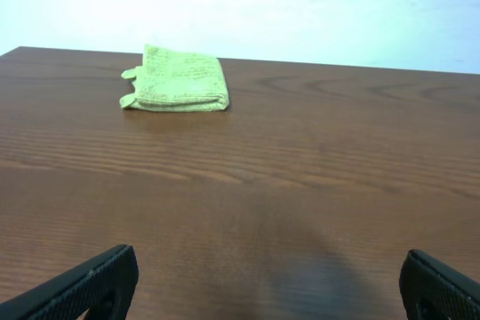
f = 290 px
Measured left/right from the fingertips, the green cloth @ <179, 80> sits 133 mm left.
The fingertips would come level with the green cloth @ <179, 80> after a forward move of 373 mm.
